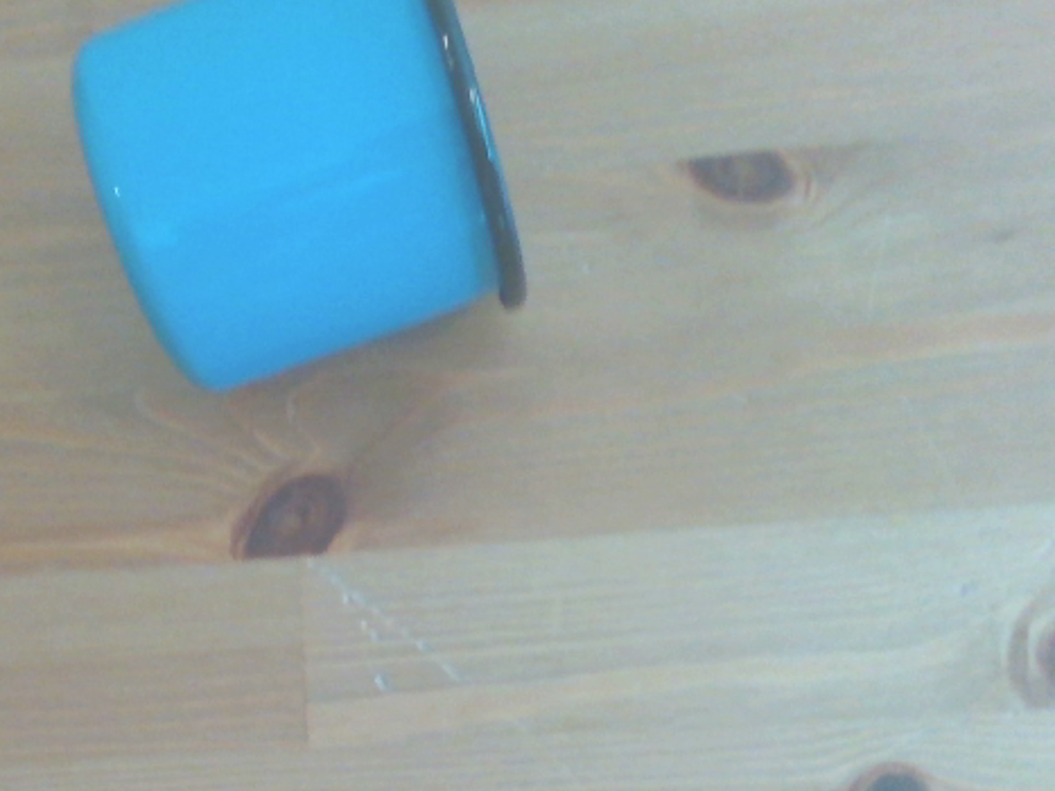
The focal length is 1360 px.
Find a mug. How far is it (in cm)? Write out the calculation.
Location: (290, 145)
Opposite edges: (107, 220), (485, 110)
Apparent size = √((485 - 107)² + (220 - 110)²) = 394 px
Real size ≈ 7.9 cm
Depth = focal length × real size / apparent size = 1360 × 7.9 / 394 = 27.3 cm
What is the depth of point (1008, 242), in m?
0.333
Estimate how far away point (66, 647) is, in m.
0.342
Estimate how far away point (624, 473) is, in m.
0.334
